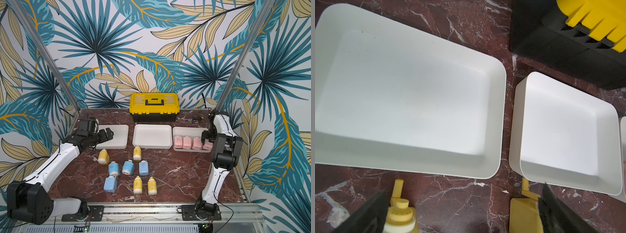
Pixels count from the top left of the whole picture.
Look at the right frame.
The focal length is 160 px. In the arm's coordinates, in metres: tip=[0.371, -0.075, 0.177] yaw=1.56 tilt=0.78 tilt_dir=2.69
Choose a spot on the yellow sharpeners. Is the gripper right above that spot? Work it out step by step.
Yellow sharpeners: at (398, 224)
Spot straight below the gripper: (427, 169)
Gap right in the image ≈ -0.032 m
Gap up in the image ≈ -0.042 m
Image right, in the arm's axes = (cos(yaw), sin(yaw)) = (cos(1.56), sin(1.56)) = (0.011, 1.000)
Image up, in the arm's axes = (-sin(yaw), cos(yaw)) = (-1.000, 0.011)
Move = gap right · image right + gap up · image up = -0.032 · (0.011, 1.000) + (-0.042) · (-1.000, 0.011) = (0.042, -0.032) m
Goal = tip + move = (0.371, -0.075) + (0.042, -0.032) = (0.413, -0.107) m
Distance to move = √(0.042² + (-0.032)²) = 0.053 m
Lined up (within 0.02 m)? 0.053 ≥ 0.02, so no
